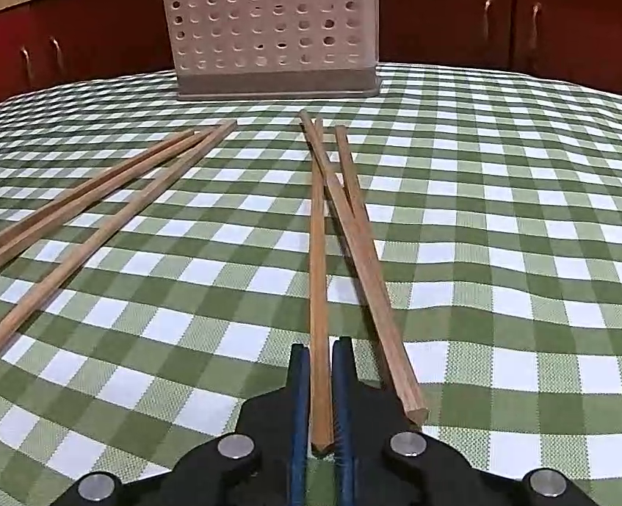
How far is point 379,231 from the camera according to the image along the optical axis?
0.188 meters

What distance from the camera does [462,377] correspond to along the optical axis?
0.122 m

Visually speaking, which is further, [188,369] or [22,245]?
[22,245]

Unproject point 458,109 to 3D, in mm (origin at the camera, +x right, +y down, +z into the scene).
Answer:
(110, -107, 312)

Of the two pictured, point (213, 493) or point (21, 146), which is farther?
point (21, 146)

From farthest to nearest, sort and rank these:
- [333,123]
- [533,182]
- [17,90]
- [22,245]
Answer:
[17,90]
[333,123]
[533,182]
[22,245]

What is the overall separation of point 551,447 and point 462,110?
0.269 m

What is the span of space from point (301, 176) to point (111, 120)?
226 millimetres

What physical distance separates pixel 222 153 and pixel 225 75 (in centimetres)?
12.6

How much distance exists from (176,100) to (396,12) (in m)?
0.436

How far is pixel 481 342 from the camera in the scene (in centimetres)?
13.1

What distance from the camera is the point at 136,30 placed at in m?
0.821

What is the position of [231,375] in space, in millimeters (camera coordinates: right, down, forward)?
(-24, 37, 132)

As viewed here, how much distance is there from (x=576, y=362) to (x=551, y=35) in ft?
1.893

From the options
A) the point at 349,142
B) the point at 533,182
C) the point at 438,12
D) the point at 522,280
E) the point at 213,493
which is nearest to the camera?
the point at 213,493

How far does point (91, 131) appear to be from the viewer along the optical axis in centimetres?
34.3

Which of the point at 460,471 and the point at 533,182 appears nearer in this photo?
the point at 460,471

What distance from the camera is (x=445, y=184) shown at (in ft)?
0.716

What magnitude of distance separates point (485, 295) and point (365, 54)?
24.8 cm

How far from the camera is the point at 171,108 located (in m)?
0.365

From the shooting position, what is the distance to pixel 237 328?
5.78 inches

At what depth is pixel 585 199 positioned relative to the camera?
0.650ft

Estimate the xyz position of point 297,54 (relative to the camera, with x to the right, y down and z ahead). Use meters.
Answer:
(-0.011, -0.156, 0.332)
